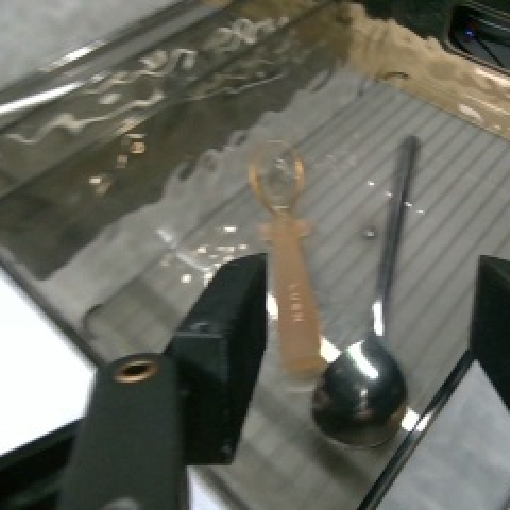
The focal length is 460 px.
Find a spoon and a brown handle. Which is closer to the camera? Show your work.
Spoon: at (360, 387), depth ≈ 17.4 cm
Brown handle: at (298, 315), depth ≈ 21.2 cm
Comparison: 17.4 < 21.2
Answer: spoon
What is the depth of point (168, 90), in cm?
23.0
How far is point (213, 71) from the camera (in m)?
0.25
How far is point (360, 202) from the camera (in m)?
0.25
